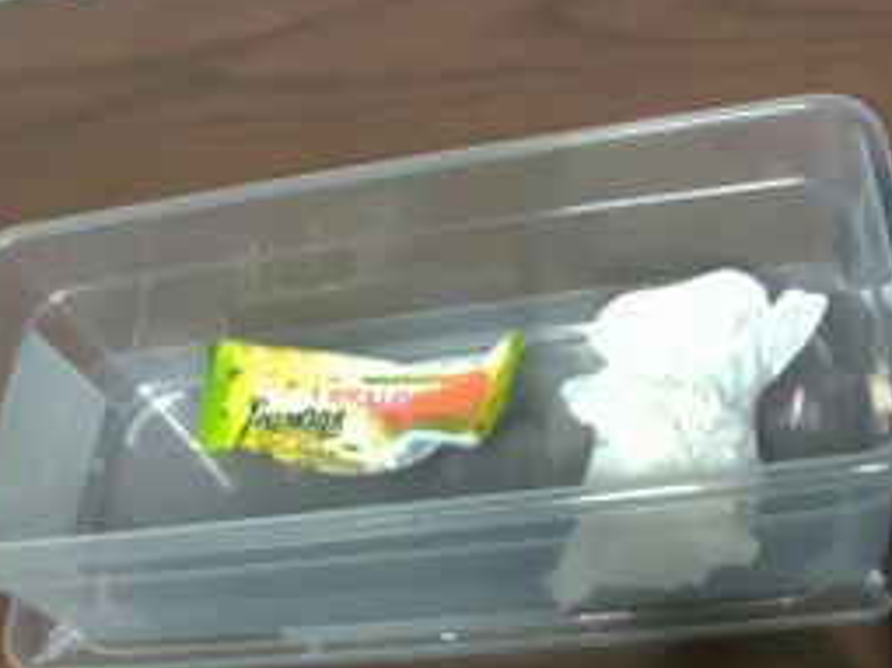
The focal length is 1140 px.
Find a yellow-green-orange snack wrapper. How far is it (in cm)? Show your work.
Position in the image: (341, 414)
Opposite edges: (359, 358), (362, 474)
Apparent size = sqrt((362 - 359)**2 + (474 - 358)**2) = 116 px
Physical size ~ 4.5 cm
Distance = focal length * physical size / apparent size = 1140 * 4.5 / 116 = 44.2 cm
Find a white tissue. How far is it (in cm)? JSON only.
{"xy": [697, 337], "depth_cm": 39.5}
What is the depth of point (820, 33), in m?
0.510
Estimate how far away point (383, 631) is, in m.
0.387
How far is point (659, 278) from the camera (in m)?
0.421
